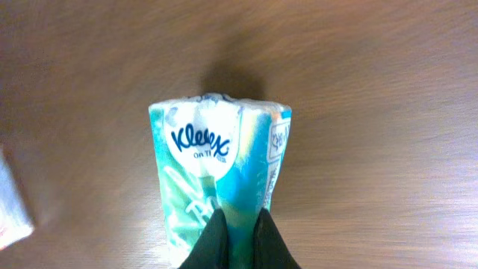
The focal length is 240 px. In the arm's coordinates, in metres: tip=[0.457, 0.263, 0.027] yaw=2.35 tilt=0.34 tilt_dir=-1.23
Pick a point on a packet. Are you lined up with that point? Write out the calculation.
Packet: at (221, 134)
Spot straight below the gripper: (255, 185)
Gap right in the image ≈ -0.004 m
Gap up in the image ≈ 0.037 m
Image right, in the arm's axes = (cos(yaw), sin(yaw)) = (cos(2.35), sin(2.35)) = (-0.703, 0.711)
Image up, in the arm's axes = (-sin(yaw), cos(yaw)) = (-0.711, -0.703)
Move = gap right * image right + gap up * image up = -0.004 * (-0.703, 0.711) + 0.037 * (-0.711, -0.703) = (-0.023, -0.029) m
Goal = tip + move = (0.457, 0.263) + (-0.023, -0.029) = (0.434, 0.234) m
Distance to move = sqrt((-0.023)^2 + (-0.029)^2) = 0.037 m
Lined up (within 0.02 m)? 0.037 >= 0.02, so no
